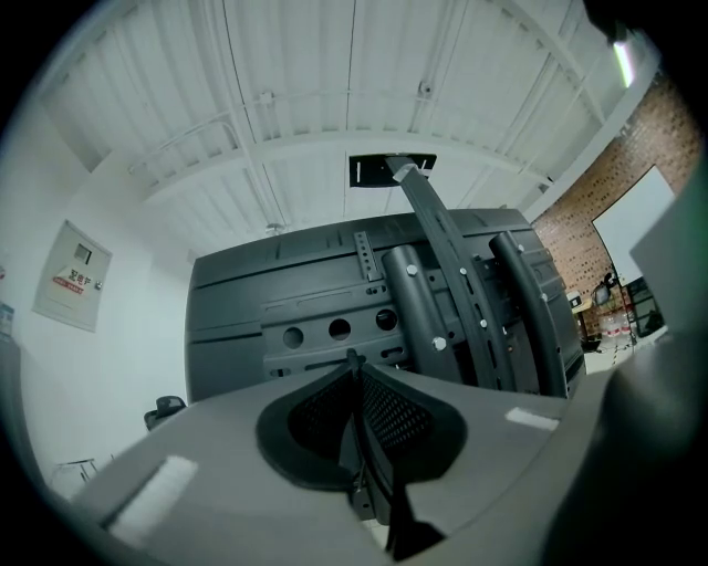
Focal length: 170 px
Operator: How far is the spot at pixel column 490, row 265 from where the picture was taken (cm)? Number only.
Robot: 25.4
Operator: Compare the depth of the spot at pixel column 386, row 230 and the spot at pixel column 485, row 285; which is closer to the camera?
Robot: spot at pixel column 485, row 285
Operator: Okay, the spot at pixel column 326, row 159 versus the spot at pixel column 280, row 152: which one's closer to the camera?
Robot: spot at pixel column 280, row 152
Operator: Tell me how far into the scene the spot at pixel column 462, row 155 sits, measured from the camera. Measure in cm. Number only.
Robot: 128.2
